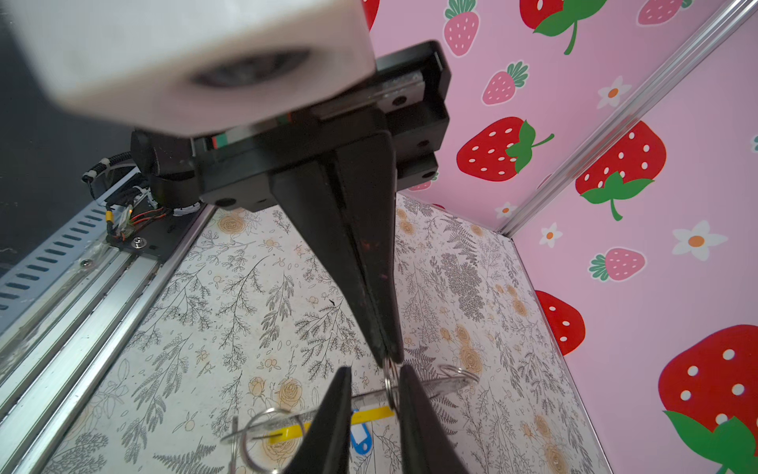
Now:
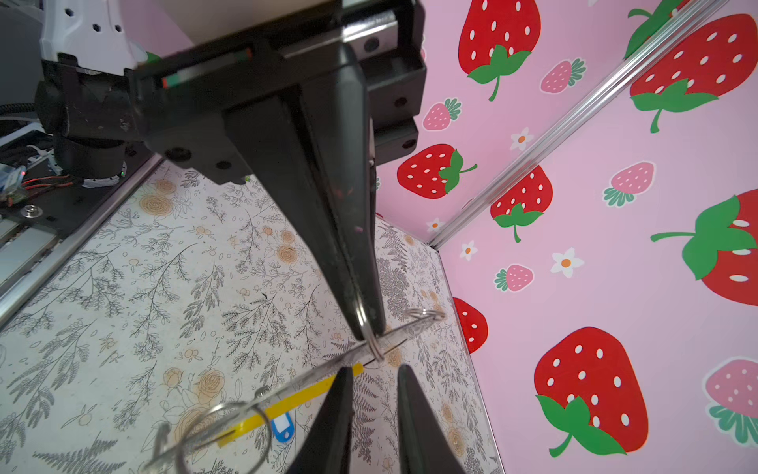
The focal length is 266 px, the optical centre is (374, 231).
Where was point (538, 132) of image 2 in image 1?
[637, 79]
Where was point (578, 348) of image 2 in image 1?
[728, 354]
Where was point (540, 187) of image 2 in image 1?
[646, 148]
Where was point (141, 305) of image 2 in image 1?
[226, 318]
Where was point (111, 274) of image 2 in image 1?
[200, 291]
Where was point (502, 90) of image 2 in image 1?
[582, 37]
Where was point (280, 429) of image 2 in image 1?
[357, 440]
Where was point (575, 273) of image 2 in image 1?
[712, 254]
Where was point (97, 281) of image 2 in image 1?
[190, 298]
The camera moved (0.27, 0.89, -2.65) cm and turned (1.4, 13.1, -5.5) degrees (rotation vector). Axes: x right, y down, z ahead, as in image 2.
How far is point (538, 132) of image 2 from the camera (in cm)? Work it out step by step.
Match in image 1: (637, 79)
Lens distortion: small, but non-square pixels can throw off triangulation
Estimated depth ≈ 70.9 cm
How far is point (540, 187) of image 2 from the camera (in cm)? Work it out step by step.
Match in image 1: (646, 148)
Lens distortion: small
Corrected for the turn = (646, 148) rotated by (-1.4, -13.1, 5.5) degrees = (548, 188)
Disparity in x = 548 - 540 = 8 px, too small to triangulate
Estimated depth ≈ 70.0 cm
